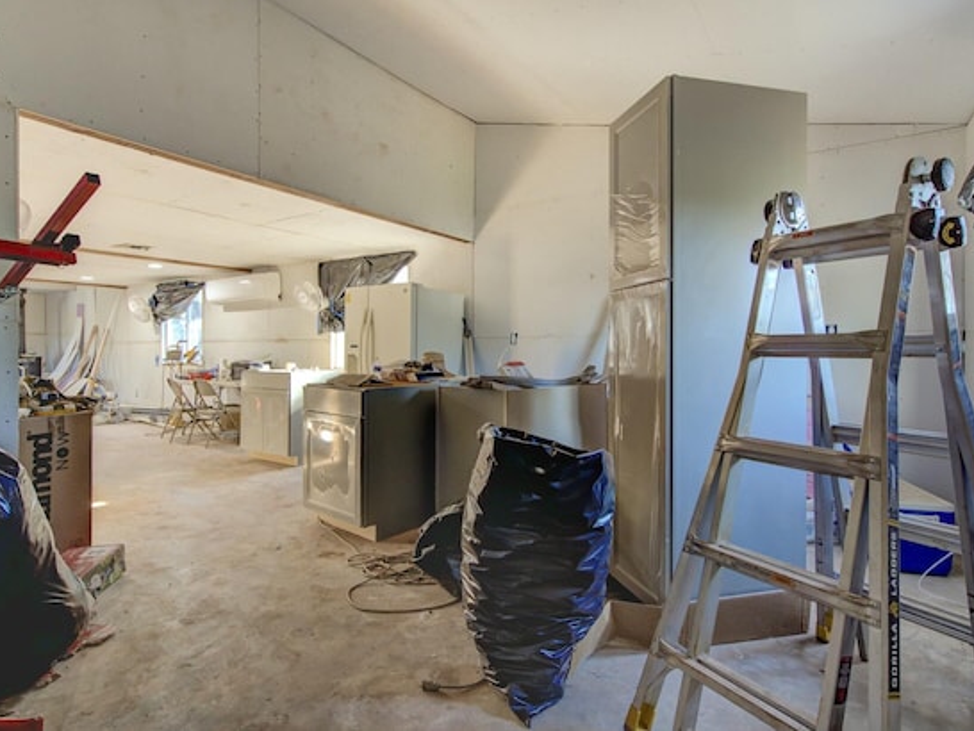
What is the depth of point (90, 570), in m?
2.518
